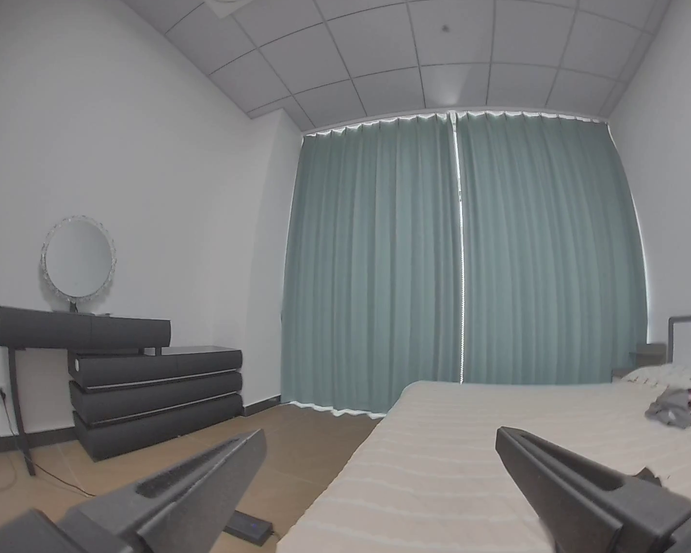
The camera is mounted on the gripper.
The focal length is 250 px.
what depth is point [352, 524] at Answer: 0.30 meters
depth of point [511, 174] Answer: 1.86 meters
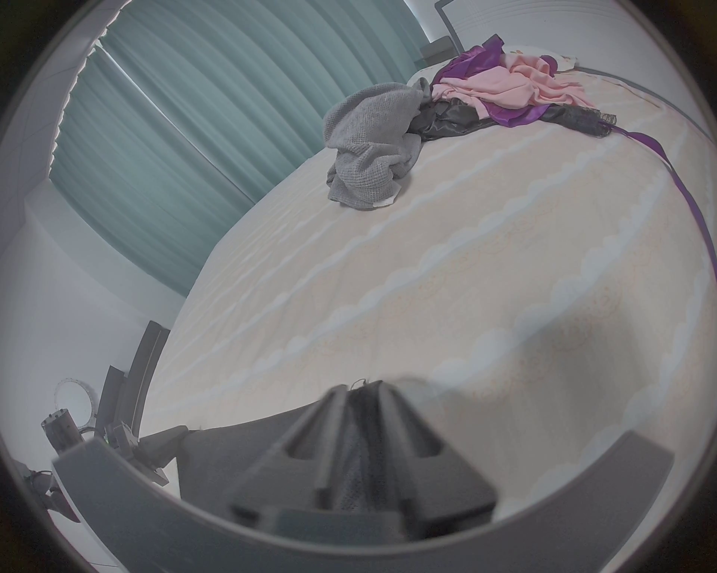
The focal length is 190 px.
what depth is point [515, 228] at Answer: 0.11 meters
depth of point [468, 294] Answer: 0.11 meters
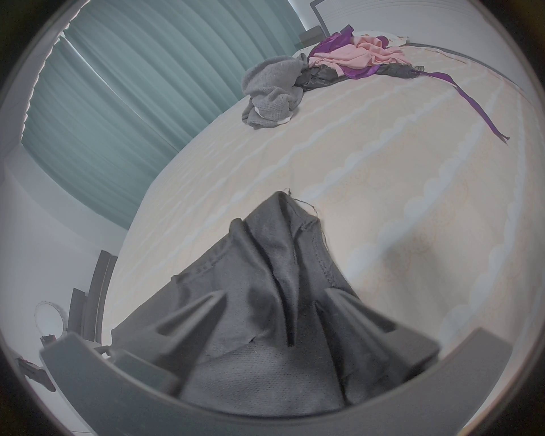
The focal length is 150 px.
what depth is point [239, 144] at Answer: 0.31 meters
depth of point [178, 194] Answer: 0.37 meters
